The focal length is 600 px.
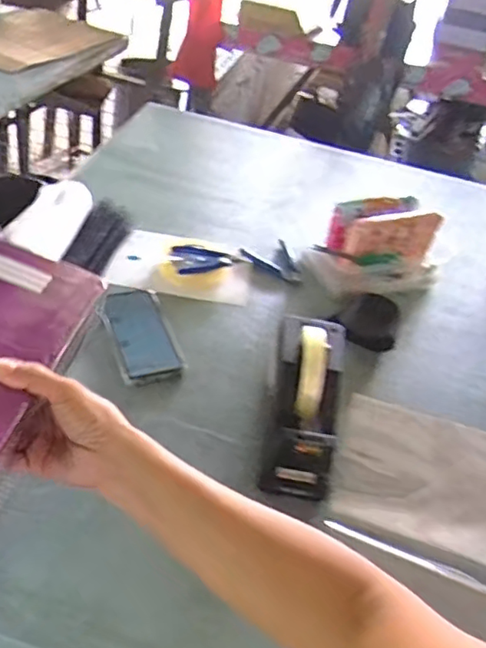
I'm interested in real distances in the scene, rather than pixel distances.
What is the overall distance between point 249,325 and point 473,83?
5.854 ft

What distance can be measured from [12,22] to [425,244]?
6.527ft

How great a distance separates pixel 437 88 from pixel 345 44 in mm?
466

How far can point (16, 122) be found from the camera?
264.0 cm

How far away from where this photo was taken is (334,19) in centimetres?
211.3

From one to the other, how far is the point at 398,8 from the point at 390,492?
1682 mm

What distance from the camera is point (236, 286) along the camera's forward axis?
0.90 meters

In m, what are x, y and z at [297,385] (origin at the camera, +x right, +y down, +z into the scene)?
(0.059, 0.066, 0.644)

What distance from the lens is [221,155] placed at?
4.567 ft

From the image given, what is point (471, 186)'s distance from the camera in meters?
1.28

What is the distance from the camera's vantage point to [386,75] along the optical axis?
80.23 inches

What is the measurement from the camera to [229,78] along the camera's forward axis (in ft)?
8.89

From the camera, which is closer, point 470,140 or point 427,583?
point 427,583

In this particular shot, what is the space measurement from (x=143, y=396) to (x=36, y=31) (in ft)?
6.33

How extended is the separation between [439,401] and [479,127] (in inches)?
81.57

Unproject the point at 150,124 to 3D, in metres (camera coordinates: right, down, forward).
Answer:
(-0.225, -0.482, 1.444)

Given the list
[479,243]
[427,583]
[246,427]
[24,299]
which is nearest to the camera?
[24,299]

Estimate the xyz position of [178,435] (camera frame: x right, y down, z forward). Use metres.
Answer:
(-0.076, 0.131, 0.695)

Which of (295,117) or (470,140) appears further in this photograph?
(470,140)

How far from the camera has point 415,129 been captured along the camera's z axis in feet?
8.31

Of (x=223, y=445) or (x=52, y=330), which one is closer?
(x=52, y=330)

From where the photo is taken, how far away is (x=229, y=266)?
92.1 cm

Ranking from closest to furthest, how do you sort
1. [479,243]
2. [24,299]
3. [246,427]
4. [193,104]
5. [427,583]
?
[24,299] < [427,583] < [246,427] < [479,243] < [193,104]
